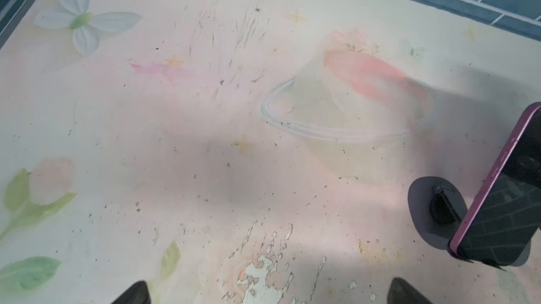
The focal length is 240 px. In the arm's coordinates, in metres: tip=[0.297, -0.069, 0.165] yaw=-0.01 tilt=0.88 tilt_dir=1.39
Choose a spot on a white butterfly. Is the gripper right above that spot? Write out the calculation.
White butterfly: at (86, 17)
Going straight down, the gripper lands at: (232, 272)
Gap right in the picture ≈ -0.201 m
Gap up in the picture ≈ 0.284 m
Picture right, in the arm's axes = (cos(yaw), sin(yaw)) = (cos(-0.01), sin(-0.01)) = (1.000, -0.010)
Picture up, in the arm's axes = (-sin(yaw), cos(yaw)) = (0.010, 1.000)
Move = gap right · picture right + gap up · picture up = -0.201 · (1.000, -0.010) + 0.284 · (0.010, 1.000) = (-0.198, 0.286) m
New position = tip + move = (0.297, -0.069) + (-0.198, 0.286) = (0.099, 0.217) m
Distance to move = √((-0.198)² + 0.286²) = 0.348 m
Lined up (within 0.02 m)? 0.348 ≥ 0.02, so no
